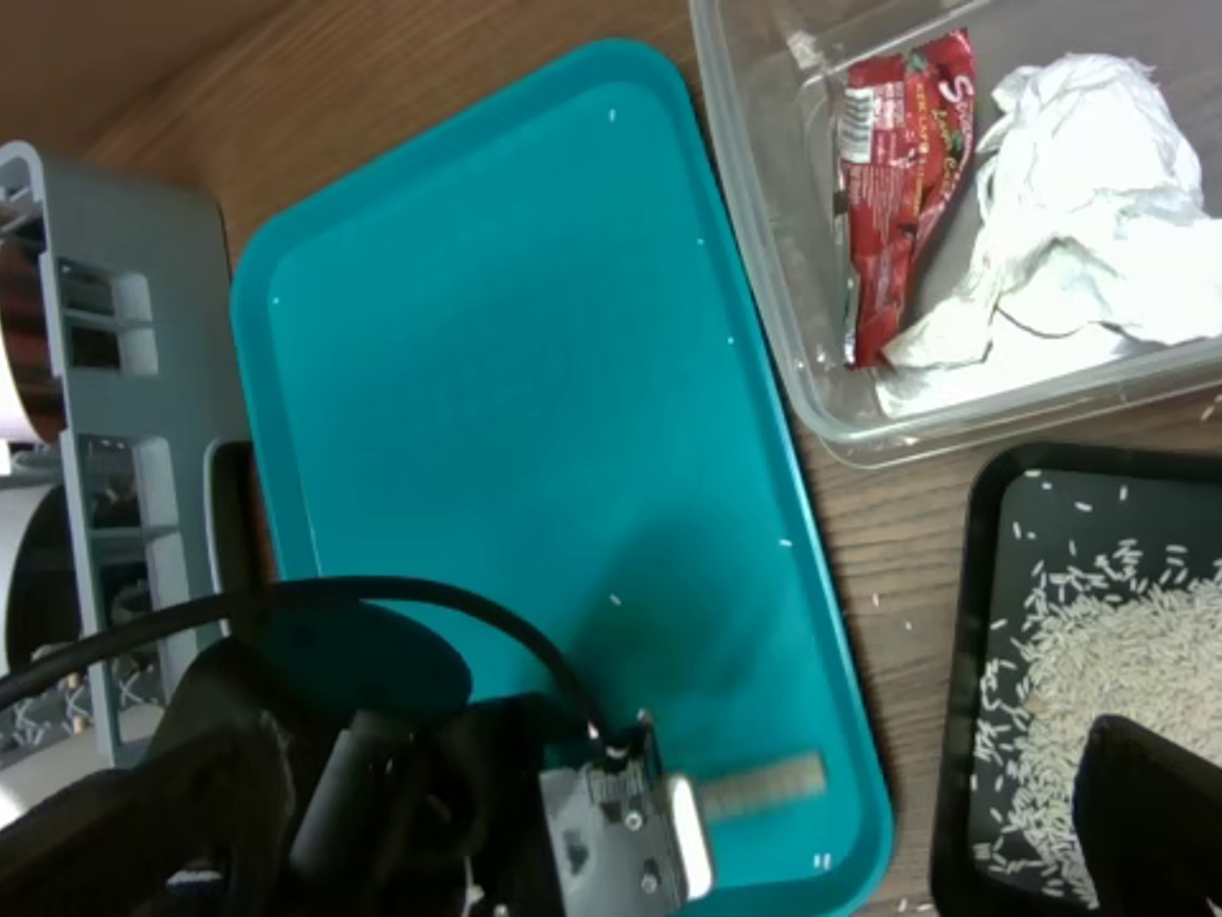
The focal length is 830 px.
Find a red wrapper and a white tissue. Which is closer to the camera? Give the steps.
Red wrapper: pixel (907, 92), depth ≈ 33.1 cm
White tissue: pixel (1106, 253), depth ≈ 29.5 cm
Comparison: 29.5 < 33.1
Answer: white tissue
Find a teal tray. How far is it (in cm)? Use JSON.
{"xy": [523, 444], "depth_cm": 42.1}
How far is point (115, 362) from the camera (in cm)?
44.4
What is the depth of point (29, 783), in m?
0.39
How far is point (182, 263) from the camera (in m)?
0.49
